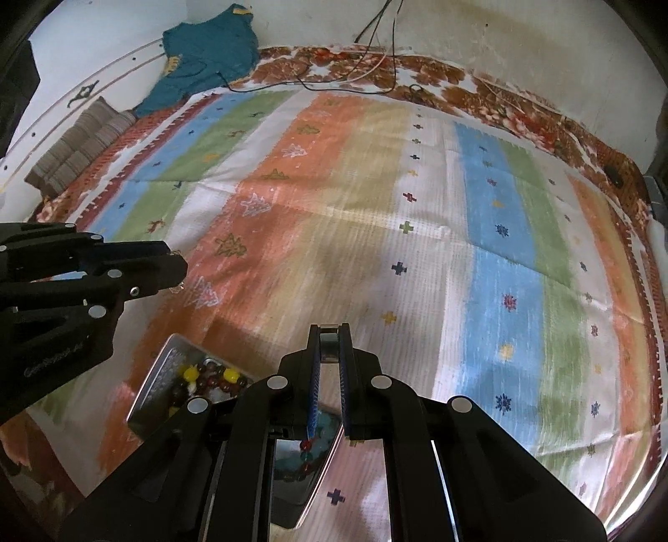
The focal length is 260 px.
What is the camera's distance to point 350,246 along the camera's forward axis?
0.283 metres

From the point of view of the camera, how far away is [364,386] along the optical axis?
0.079 m

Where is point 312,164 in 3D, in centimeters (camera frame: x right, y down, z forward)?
(-3.1, -16.2, 36.1)

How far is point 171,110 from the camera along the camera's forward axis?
0.528 m

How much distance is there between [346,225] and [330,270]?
0.064m

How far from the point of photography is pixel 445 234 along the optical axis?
285 millimetres

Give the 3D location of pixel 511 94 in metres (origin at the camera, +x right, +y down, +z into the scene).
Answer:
(0.576, -0.575, 0.523)

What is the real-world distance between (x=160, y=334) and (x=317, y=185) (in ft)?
0.876

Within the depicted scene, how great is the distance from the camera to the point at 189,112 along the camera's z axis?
501 millimetres

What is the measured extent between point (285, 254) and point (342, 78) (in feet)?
1.971

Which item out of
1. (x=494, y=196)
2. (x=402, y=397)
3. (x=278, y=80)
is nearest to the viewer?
(x=402, y=397)

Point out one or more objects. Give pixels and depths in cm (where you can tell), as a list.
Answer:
- striped pillow (79,146)
- bead tray (167,375): 16.2 cm

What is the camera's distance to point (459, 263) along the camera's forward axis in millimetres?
266

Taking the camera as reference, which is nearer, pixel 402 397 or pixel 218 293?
pixel 402 397

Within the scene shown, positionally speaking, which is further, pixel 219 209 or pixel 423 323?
pixel 219 209

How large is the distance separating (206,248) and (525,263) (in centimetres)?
40.7

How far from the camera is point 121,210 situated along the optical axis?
0.321 metres

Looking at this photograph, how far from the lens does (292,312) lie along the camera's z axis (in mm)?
245
